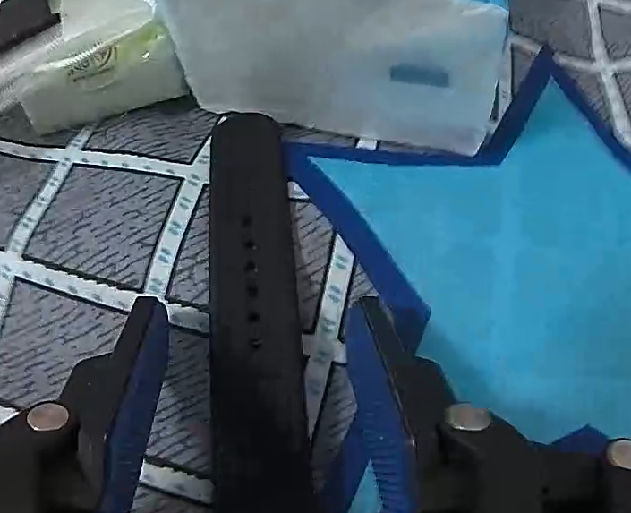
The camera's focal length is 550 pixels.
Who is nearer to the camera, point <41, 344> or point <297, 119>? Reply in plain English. Point <41, 344>, it seems.
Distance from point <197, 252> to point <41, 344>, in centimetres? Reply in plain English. 4.7 centimeters
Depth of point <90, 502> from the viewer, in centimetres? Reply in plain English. It's about 6.3 centimeters away.
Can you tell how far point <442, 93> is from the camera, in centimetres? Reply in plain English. Its depth is about 13.5 centimeters.
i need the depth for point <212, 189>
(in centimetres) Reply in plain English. About 14.0 centimeters from the camera.
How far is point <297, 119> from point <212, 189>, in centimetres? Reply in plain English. I'd say 3.6 centimeters.
